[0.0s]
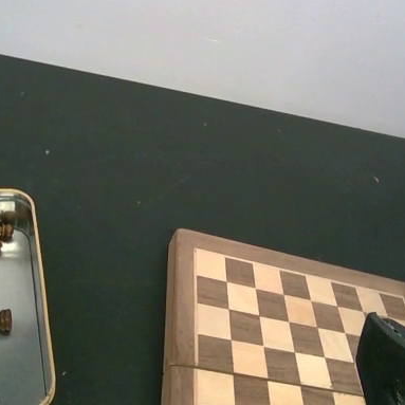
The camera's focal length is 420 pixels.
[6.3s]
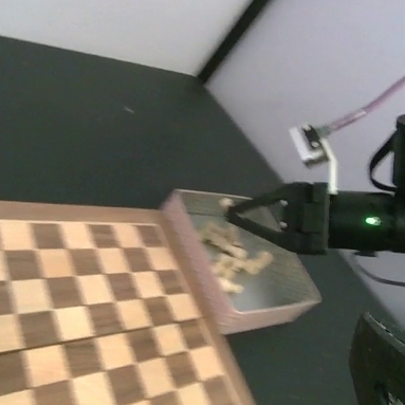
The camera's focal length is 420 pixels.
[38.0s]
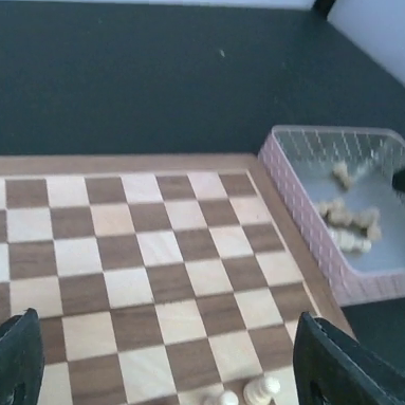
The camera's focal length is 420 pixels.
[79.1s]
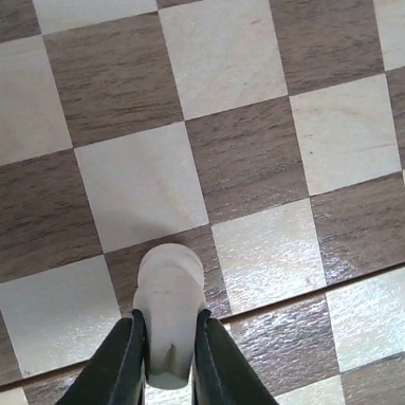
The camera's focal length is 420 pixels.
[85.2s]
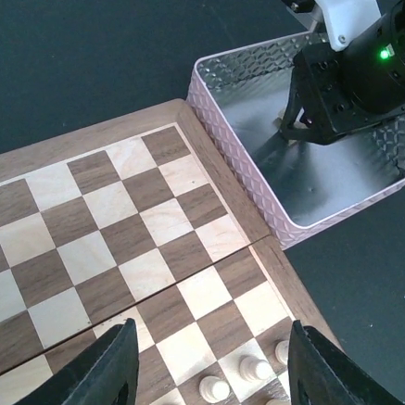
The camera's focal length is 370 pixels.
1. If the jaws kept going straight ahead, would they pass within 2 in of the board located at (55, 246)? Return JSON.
{"value": false}
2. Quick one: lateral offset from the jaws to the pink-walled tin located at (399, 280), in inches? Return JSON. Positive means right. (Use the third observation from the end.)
{"right_in": 7.3}
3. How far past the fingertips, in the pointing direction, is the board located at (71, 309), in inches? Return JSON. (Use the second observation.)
{"value_in": 7.9}
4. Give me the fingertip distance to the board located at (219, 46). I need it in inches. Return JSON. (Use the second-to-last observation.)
{"value_in": 3.0}
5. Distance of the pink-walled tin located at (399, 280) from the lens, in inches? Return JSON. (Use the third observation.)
{"value_in": 13.3}
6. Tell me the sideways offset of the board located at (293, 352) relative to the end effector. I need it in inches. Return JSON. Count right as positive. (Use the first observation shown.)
{"right_in": 4.2}
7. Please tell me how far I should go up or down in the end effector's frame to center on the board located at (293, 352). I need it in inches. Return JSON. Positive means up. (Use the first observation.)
{"up_in": -8.3}
